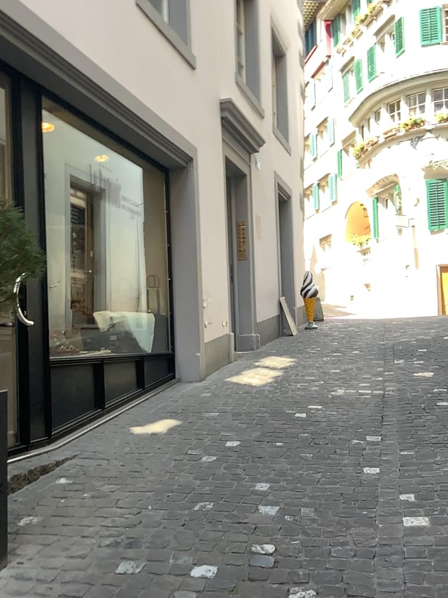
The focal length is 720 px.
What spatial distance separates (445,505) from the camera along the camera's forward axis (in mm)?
3242

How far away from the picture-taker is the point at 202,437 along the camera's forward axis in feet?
15.2

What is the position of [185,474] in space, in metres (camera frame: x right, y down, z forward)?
(-0.21, 0.95, 3.89)

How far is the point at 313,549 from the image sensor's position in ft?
9.48

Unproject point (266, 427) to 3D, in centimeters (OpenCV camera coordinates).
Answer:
(29, 87, 483)

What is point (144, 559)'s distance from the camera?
9.41 feet

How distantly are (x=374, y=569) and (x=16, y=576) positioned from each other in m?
1.37

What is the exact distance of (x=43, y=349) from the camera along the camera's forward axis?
4514 mm

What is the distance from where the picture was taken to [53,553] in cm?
297

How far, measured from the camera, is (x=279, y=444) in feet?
14.5

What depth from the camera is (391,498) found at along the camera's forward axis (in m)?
3.39

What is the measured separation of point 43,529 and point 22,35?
2.74 meters

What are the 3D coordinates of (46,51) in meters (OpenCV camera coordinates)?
(-1.08, -1.50, 4.44)

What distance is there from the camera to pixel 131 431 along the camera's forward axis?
4862 millimetres
